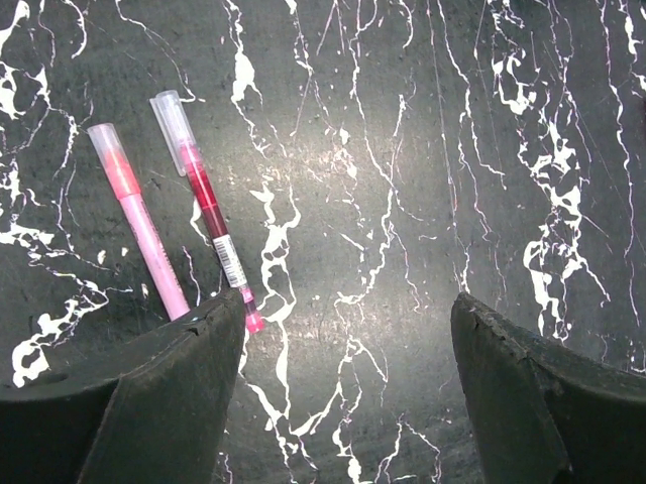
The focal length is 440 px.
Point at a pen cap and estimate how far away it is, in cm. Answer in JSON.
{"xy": [104, 135], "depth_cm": 22.6}
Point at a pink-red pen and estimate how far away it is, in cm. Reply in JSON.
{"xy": [167, 105], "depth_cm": 23.4}
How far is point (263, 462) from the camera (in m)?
0.266
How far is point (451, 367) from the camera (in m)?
0.302
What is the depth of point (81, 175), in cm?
22.9
